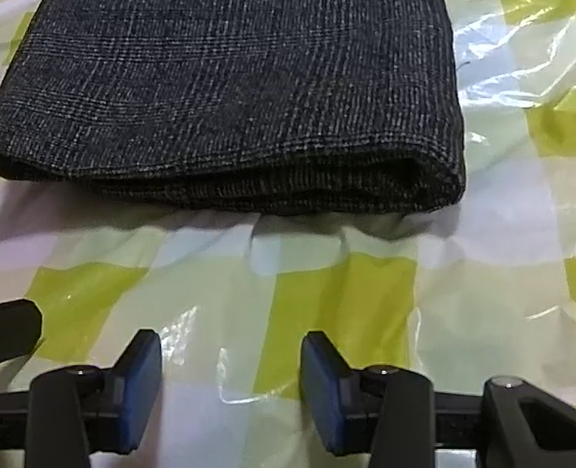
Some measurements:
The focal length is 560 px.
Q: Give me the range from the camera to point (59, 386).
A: About 85mm.
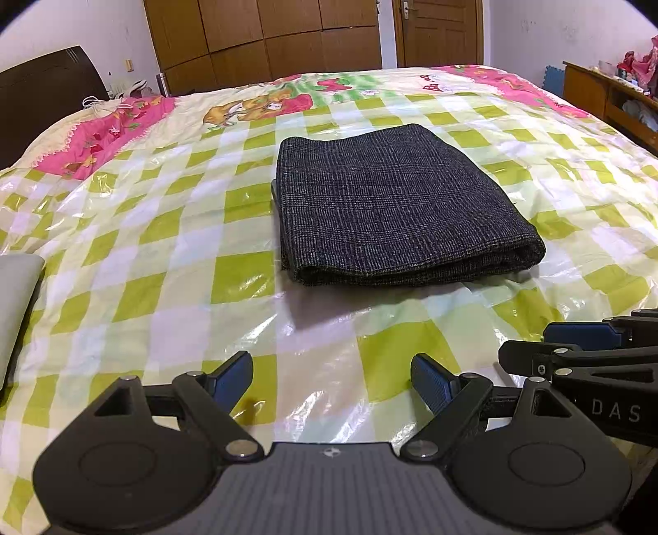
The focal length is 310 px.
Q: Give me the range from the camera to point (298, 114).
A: About 567mm.
